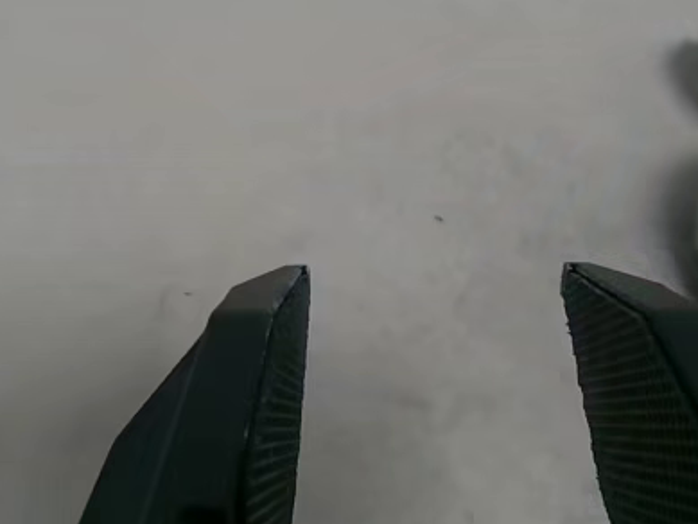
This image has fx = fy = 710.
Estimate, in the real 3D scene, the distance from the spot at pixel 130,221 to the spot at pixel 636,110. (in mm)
187 mm
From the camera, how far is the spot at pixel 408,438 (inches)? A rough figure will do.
6 in
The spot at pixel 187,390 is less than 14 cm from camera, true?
yes
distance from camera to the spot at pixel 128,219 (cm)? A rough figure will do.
18 cm
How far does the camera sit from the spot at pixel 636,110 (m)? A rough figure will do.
0.26 m
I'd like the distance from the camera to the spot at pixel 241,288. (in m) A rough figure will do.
0.09 m
